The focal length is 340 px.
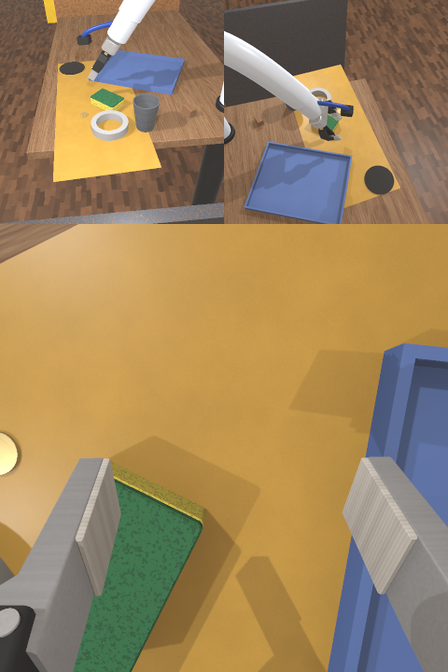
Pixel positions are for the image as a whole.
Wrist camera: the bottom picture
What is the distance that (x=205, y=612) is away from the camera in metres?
0.185

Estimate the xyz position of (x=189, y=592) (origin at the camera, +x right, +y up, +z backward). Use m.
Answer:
(-0.019, -0.078, -0.184)

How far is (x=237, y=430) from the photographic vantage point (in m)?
0.175

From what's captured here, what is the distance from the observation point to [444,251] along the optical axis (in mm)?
165

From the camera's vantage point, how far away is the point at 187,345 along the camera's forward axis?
0.171 meters

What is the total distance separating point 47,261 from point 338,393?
16.0cm

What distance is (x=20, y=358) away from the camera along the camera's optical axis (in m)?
0.173

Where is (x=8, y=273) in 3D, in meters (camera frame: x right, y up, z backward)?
(-0.111, 0.090, -0.169)

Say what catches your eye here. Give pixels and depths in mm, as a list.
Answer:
- sponge [138,571]: 152 mm

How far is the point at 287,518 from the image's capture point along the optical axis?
17.9cm

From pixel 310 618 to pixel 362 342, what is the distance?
0.143 m

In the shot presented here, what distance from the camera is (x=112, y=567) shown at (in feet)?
0.498

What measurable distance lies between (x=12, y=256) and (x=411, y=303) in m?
0.198

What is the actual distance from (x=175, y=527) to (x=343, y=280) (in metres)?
0.140

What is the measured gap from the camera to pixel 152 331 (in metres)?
0.171
